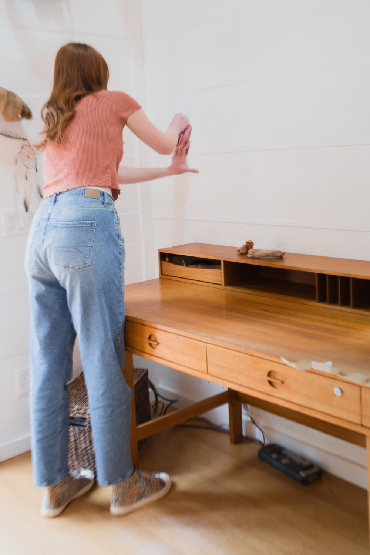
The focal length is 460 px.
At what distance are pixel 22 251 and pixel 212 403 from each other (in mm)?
1057

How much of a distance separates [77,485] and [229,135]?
60.3 inches

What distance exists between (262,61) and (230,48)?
0.19 m

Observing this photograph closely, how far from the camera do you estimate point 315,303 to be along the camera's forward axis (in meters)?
1.53

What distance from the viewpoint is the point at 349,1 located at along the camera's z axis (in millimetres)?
1518

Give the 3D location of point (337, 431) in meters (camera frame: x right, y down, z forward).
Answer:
(0.52, 0.53, 1.58)

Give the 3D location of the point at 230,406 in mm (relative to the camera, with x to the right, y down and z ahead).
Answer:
(198, 563, 2021)

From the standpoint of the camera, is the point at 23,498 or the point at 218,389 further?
the point at 218,389

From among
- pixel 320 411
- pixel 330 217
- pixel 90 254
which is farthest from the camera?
pixel 330 217

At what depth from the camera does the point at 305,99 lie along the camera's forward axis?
169cm

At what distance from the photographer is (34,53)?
1986 millimetres

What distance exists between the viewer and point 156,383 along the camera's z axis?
2.61m

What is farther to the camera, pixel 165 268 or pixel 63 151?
pixel 165 268

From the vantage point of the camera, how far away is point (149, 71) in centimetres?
229

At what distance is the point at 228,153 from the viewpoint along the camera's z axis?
6.55 feet

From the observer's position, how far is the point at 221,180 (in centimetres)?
205

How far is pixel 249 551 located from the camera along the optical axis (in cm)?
143

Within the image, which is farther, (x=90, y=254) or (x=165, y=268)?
(x=165, y=268)

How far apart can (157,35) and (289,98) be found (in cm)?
86

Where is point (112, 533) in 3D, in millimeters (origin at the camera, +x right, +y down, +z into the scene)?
(-242, 857, 1548)

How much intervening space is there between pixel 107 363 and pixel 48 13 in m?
1.55

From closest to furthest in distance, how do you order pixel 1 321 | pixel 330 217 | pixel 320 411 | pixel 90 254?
pixel 320 411 < pixel 90 254 < pixel 330 217 < pixel 1 321

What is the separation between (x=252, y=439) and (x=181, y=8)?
196cm
